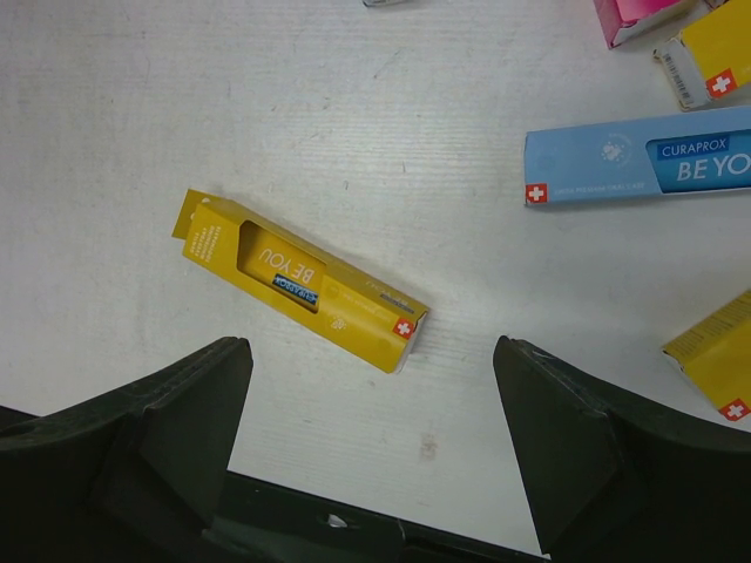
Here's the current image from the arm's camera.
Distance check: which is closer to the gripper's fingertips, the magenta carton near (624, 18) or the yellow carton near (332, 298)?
the yellow carton
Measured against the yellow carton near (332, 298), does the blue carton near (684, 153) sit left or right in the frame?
right
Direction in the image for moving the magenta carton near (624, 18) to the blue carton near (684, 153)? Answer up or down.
down
